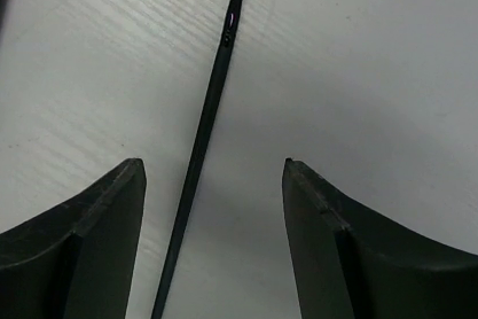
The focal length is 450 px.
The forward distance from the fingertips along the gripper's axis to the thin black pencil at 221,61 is 5.2 cm.
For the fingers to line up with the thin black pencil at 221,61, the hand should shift 0.4 cm to the right.
